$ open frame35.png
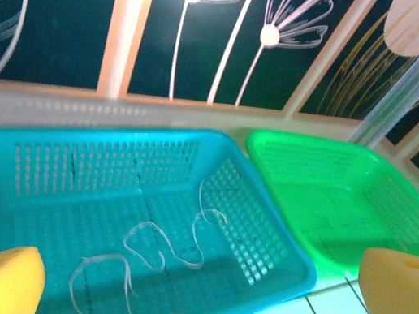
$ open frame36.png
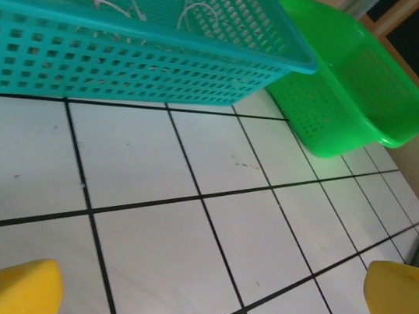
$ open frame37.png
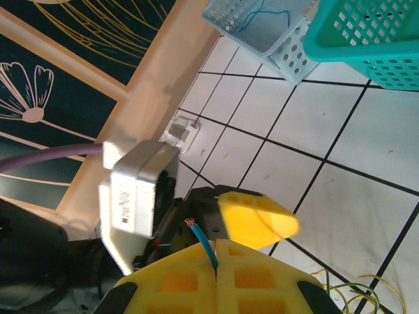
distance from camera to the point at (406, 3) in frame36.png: 25.6 inches
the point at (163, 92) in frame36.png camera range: 11.3 inches
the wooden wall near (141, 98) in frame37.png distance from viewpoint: 25.5 inches
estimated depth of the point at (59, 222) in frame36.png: 7.8 inches
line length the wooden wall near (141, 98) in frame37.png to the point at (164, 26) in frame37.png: 7.2 inches
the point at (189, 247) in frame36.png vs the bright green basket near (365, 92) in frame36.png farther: the bright green basket near (365, 92) in frame36.png
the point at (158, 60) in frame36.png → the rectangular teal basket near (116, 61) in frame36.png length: 1.2 inches
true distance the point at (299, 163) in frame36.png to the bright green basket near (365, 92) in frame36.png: 14.0 inches
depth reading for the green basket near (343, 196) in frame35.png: 27.2 inches
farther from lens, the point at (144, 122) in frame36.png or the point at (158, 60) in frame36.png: the point at (144, 122) in frame36.png
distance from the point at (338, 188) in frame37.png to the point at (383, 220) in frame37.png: 2.1 inches
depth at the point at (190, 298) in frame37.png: 2.3 inches
